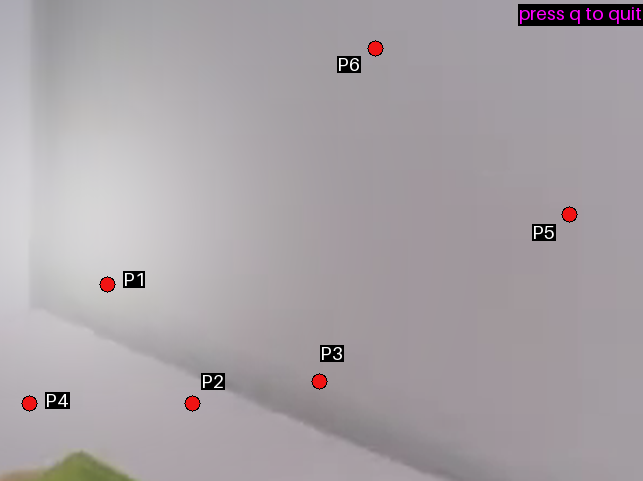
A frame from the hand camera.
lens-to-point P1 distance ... 766 millimeters
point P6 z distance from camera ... 601 millimeters
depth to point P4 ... 656 millimeters
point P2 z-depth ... 694 millimeters
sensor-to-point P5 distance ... 580 millimeters
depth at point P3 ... 709 millimeters
